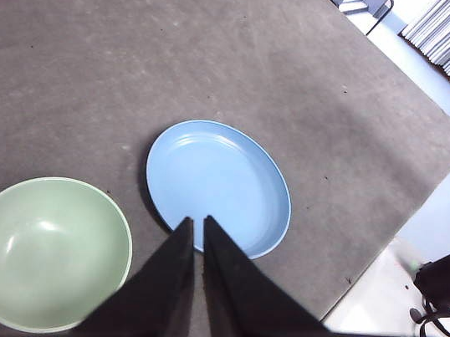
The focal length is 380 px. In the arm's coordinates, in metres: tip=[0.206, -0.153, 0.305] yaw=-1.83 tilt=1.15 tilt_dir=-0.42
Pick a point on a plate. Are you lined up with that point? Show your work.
Plate: pixel (207, 169)
Spot straight below the gripper: below the image
Error right in the image: about 0.105 m
Error up in the image: about 0.255 m
Image right, in the arm's axes = (cos(yaw), sin(yaw)) = (cos(-1.83), sin(-1.83)) = (-0.256, -0.967)
Image up, in the arm's axes = (-sin(yaw), cos(yaw)) = (0.967, -0.256)
Move = error right * image right + error up * image up = 0.105 * (-0.256, -0.967) + 0.255 * (0.967, -0.256) = (0.220, -0.167) m
Goal = tip + move = (0.206, -0.153) + (0.220, -0.167) = (0.426, -0.320) m
Distance to move = sqrt(0.220^2 + (-0.167)^2) = 0.276 m
Lined up (within 0.02 m)? 0.276 >= 0.02, so no
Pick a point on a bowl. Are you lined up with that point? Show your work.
Bowl: pixel (47, 251)
Spot straight below the gripper: below the image
Error right in the image: about -0.061 m
Error up in the image: about 0.113 m
Image right, in the arm's axes = (cos(yaw), sin(yaw)) = (cos(-1.83), sin(-1.83)) = (-0.256, -0.967)
Image up, in the arm's axes = (-sin(yaw), cos(yaw)) = (0.967, -0.256)
Move = error right * image right + error up * image up = -0.061 * (-0.256, -0.967) + 0.113 * (0.967, -0.256) = (0.125, 0.030) m
Goal = tip + move = (0.206, -0.153) + (0.125, 0.030) = (0.331, -0.123) m
Distance to move = sqrt(0.125^2 + 0.030^2) = 0.129 m
Lined up (within 0.02 m)? 0.129 >= 0.02, so no
